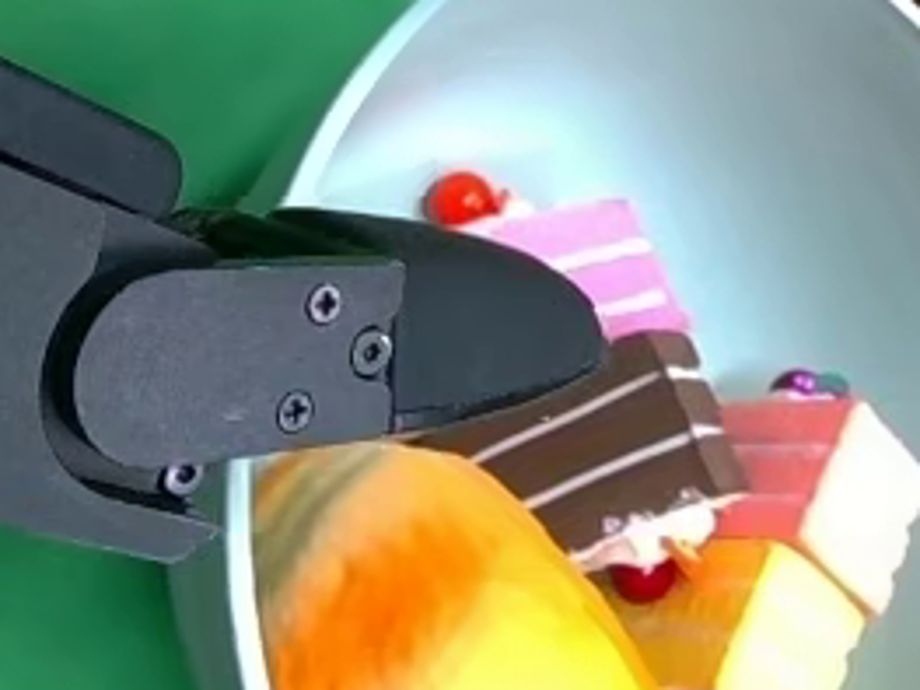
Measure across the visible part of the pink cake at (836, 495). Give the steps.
Physical size ≈ 3.6 cm
Edges: (740, 461), (911, 522)
Size in the image = √((911 − 740)² + (522 − 461)²) = 182 px
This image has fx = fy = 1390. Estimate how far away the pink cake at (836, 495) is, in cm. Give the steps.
Depth = focal length × physical size ÷ size in the image = 1390 × 3.6 ÷ 182 = 27.5 cm
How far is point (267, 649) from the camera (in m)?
0.187
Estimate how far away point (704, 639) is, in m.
0.250
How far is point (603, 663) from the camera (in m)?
0.186
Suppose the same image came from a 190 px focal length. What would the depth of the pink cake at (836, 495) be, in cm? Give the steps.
Depth = focal length × physical size ÷ size in the image = 190 × 3.6 ÷ 182 = 3.8 cm
